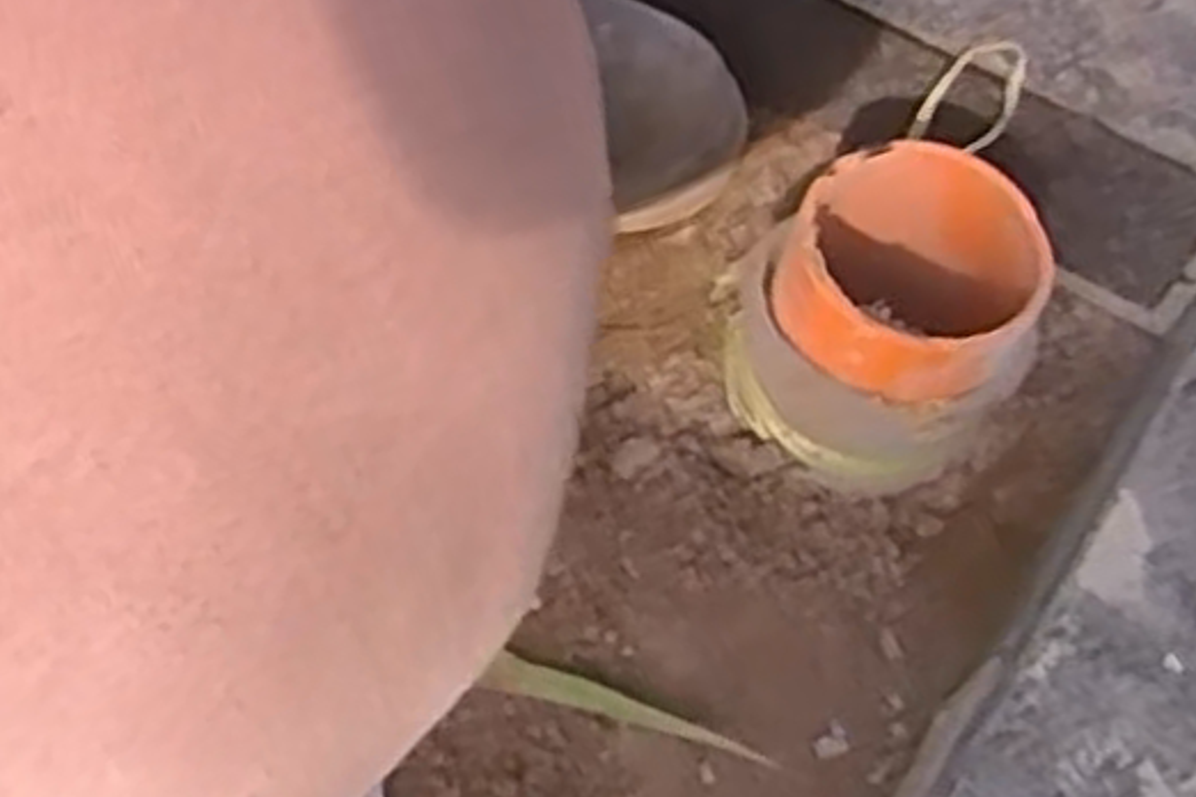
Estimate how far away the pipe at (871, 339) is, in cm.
53.0
